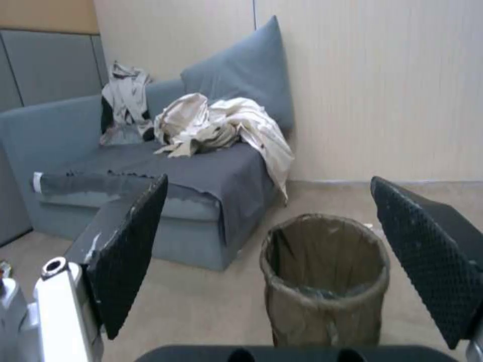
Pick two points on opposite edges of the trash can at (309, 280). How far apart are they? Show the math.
Actual span ≈ 20.7 cm
Edges: (265, 280), (388, 280)
Apparent span = 388 - 265 = 123 px
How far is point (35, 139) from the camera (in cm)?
139.8
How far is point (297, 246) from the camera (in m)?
0.607
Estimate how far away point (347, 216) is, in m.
1.098
